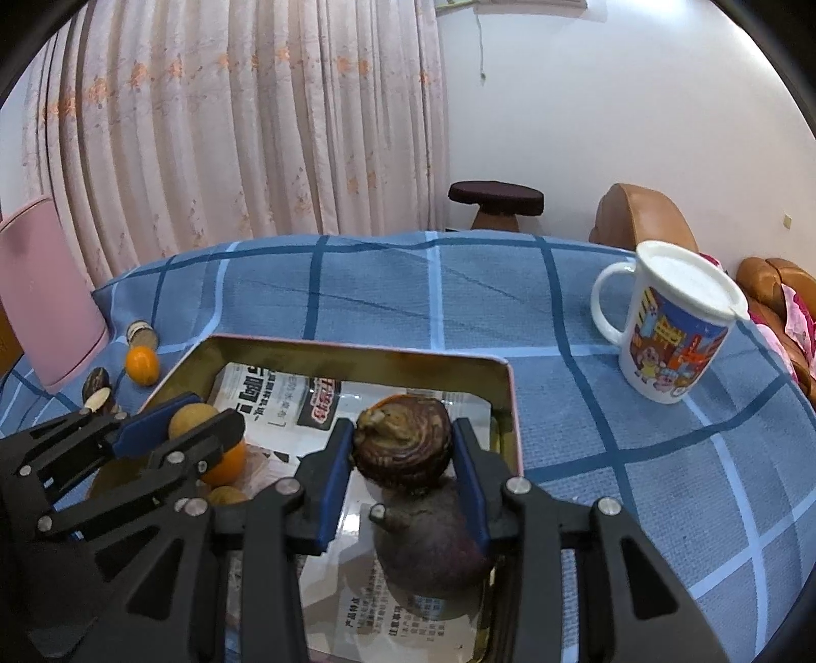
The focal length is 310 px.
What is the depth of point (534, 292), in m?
0.242
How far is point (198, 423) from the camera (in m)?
0.120
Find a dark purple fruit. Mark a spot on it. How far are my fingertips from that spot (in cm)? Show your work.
Where the fingertips would meet: pixel (400, 435), depth ≈ 12.9 cm
Dark purple fruit: pixel (403, 441), depth ≈ 10.3 cm
Ahead = object depth − fingertip depth = 10.3 − 12.9 = -2.6 cm
Right of the fingertips ≈ 0.1 cm
Down from the fingertips ≈ -0.5 cm
Distance = √(ahead² + right² + down²) = √((-2.6)² + 0.1² + (-0.5)²) = 2.6 cm
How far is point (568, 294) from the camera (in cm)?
23.7
